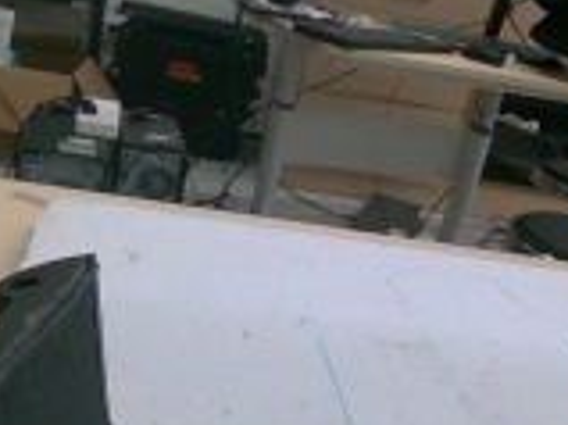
- distant one of pixel (355, 330), pixel (105, 187): pixel (105, 187)
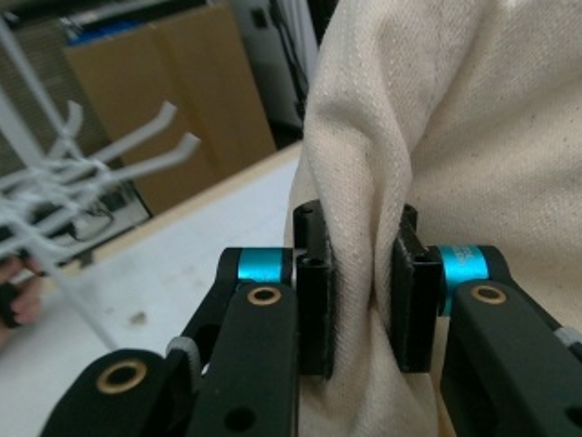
- distant one of pixel (461, 108), pixel (451, 379): pixel (461, 108)
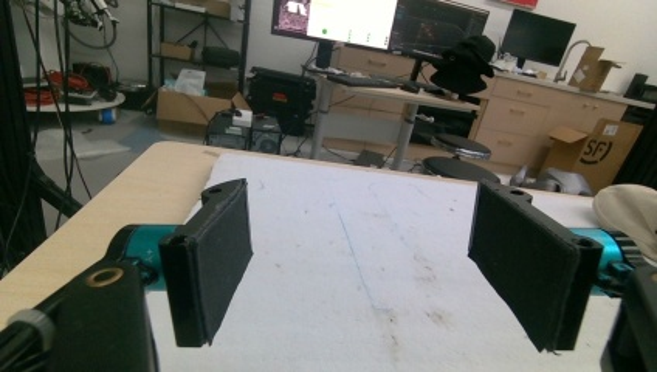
- distant one of pixel (476, 53), pixel (631, 293): pixel (476, 53)
